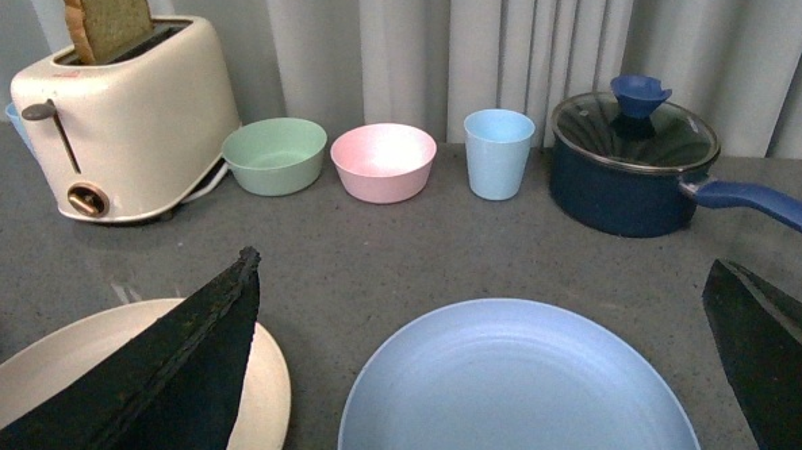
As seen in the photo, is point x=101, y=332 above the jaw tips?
no

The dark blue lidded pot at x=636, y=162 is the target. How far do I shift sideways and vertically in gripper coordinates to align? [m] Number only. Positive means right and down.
0.181, 0.190

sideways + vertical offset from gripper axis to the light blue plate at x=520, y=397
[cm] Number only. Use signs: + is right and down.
5.3, 27.1

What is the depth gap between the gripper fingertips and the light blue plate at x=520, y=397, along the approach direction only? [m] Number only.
0.167

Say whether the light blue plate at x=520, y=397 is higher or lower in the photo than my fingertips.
lower

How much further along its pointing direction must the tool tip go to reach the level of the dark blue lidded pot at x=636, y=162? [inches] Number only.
14.1

